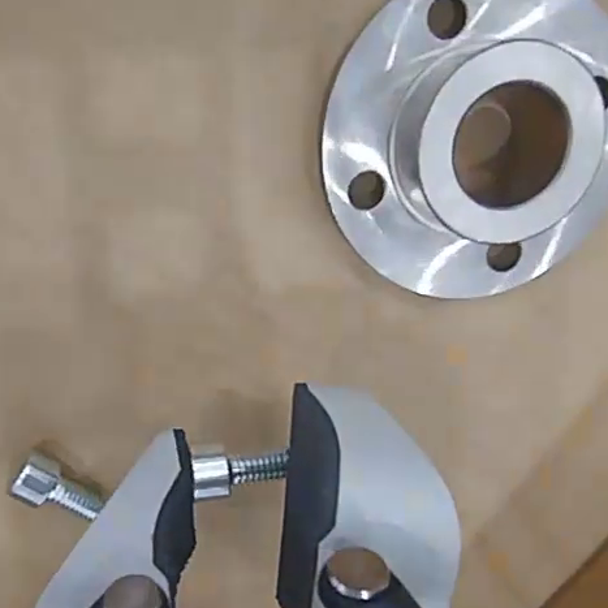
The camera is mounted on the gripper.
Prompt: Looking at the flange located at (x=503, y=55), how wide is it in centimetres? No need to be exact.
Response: approximately 6 cm

